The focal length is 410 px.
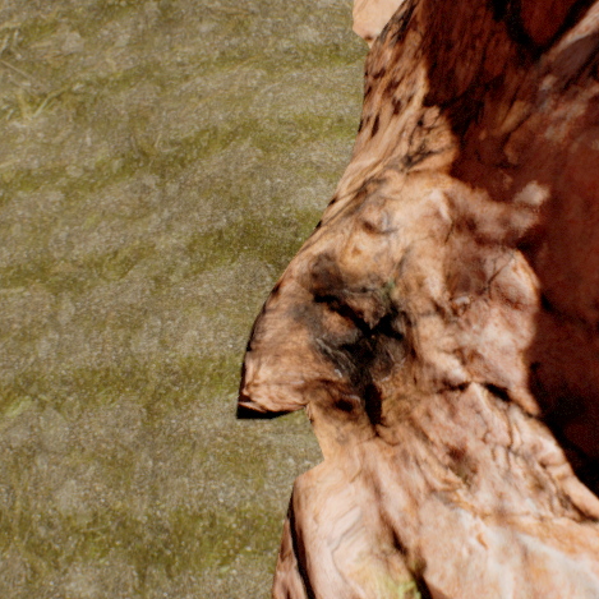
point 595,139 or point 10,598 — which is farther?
point 10,598

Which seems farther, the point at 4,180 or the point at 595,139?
the point at 4,180

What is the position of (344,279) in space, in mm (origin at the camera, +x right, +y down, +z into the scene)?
(846, -388, 7458)

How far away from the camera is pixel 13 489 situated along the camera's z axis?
34.3 ft

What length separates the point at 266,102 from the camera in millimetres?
10942

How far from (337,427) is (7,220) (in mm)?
11667

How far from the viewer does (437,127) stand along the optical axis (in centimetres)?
660

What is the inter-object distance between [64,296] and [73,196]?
122 inches

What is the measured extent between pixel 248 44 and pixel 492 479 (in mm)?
12811

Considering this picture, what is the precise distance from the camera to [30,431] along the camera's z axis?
418 inches

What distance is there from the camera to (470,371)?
548 centimetres

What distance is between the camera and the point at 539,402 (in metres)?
4.80

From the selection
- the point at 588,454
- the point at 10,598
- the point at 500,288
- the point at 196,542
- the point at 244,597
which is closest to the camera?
the point at 588,454

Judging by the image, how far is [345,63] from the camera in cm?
1145

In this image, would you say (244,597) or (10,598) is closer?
(244,597)

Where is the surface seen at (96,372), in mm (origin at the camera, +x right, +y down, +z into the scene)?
(-4860, 1735, 10318)

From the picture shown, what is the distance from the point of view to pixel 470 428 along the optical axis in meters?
5.39

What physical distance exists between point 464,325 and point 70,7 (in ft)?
56.3

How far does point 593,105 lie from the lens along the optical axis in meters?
3.93

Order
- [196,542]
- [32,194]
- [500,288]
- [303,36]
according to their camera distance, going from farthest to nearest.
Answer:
[32,194] > [303,36] > [196,542] > [500,288]

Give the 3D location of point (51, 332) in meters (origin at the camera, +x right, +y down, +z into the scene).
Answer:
(-6.39, 0.84, 11.16)

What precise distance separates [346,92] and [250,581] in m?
11.4

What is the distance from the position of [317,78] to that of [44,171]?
8.68 meters
